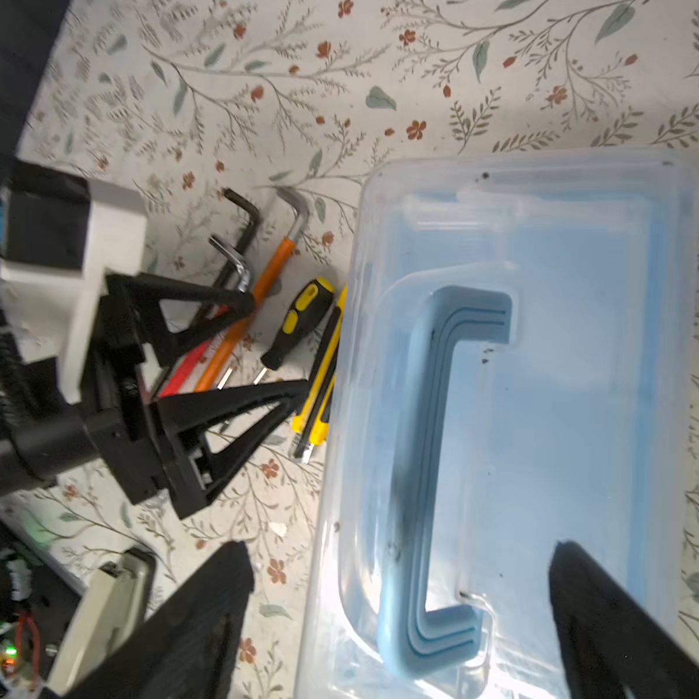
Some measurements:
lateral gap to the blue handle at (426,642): 0.010 meters to the right
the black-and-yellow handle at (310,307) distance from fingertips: 0.234 meters
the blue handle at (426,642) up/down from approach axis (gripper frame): 0.054 meters down
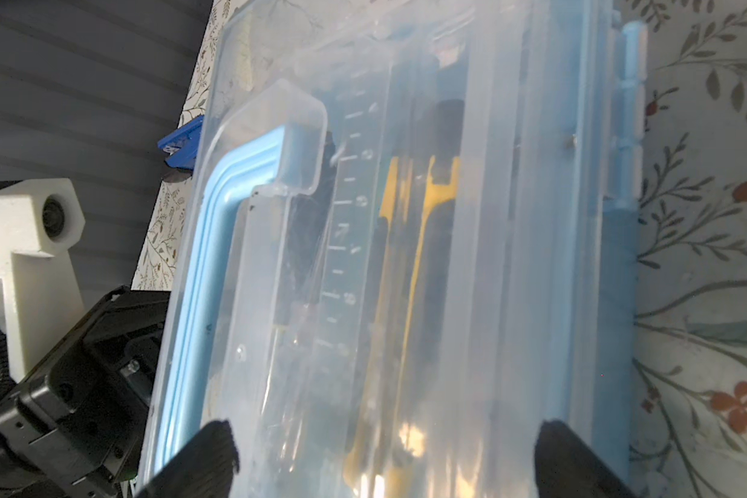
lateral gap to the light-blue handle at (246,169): 0.061 meters to the left
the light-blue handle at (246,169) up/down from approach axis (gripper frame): 0.020 meters up
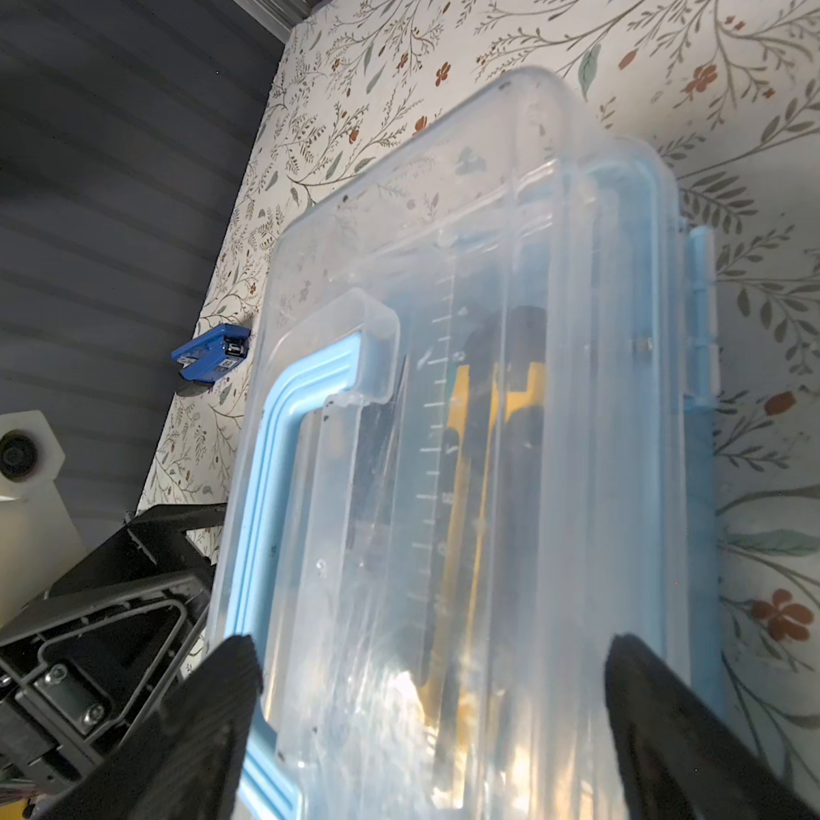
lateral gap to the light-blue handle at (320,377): 0.037 meters to the left
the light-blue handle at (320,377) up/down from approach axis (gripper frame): 0.021 meters up
